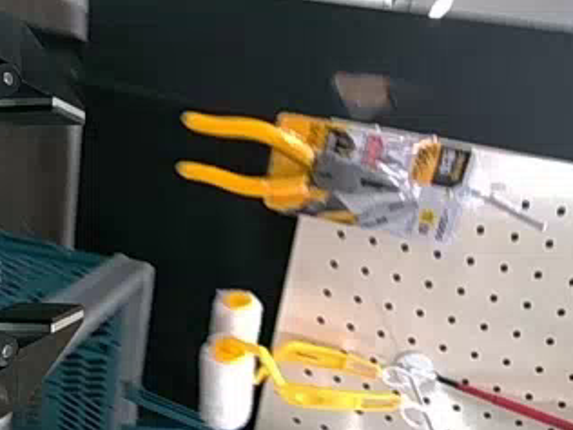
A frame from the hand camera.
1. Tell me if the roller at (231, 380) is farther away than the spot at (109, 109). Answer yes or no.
No
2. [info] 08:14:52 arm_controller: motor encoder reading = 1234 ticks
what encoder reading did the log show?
the log showed an encoder reading of 1234 ticks.
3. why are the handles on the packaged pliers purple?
they're not purple, they're yellow
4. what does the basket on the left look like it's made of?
plastic
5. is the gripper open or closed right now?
it's open
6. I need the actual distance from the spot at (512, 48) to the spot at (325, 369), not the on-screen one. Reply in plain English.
Taking depth into account, the spot at (512, 48) and the spot at (325, 369) are 35.0 centimeters apart.
